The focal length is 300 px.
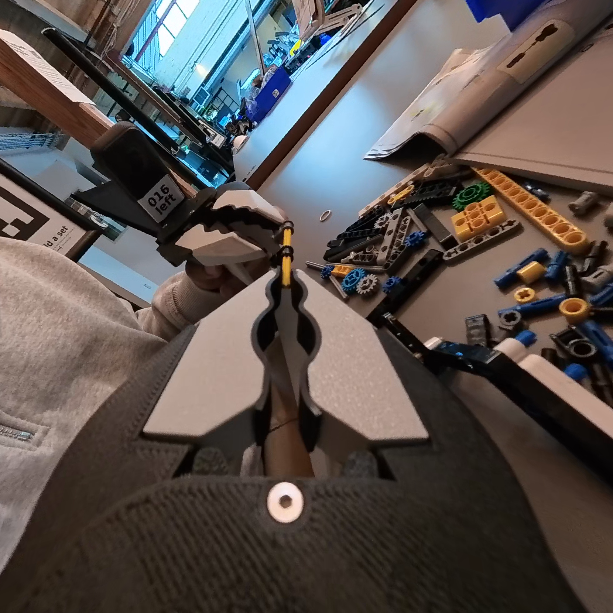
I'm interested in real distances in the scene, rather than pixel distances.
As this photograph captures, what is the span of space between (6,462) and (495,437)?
25.1 cm

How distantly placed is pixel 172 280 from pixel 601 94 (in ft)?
1.235

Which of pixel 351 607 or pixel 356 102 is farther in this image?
pixel 356 102

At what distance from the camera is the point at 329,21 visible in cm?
107.0

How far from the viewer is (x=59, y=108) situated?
139.5 cm

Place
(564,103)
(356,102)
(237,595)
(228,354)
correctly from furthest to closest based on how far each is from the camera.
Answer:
1. (356,102)
2. (564,103)
3. (228,354)
4. (237,595)

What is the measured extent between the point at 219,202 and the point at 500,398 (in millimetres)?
228

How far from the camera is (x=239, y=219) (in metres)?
0.222

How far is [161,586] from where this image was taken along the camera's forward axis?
0.041m

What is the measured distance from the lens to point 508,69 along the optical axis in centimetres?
19.9

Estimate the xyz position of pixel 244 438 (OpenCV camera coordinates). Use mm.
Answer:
(-16, 31, 71)

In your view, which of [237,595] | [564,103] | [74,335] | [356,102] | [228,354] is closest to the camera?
[237,595]

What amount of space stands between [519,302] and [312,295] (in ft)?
0.315

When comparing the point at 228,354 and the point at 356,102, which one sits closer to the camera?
the point at 228,354

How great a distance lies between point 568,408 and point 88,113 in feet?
6.769

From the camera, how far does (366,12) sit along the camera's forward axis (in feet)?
3.217

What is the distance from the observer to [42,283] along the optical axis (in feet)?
0.846

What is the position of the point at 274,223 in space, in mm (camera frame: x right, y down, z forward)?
(-22, -53, 186)

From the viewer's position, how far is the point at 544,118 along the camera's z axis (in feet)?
0.595

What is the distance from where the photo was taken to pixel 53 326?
0.233 m

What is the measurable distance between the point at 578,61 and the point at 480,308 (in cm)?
17.4

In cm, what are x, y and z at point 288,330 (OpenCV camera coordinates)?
(-1.9, 2.1, 26.9)

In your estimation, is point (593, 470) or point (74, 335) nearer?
point (593, 470)
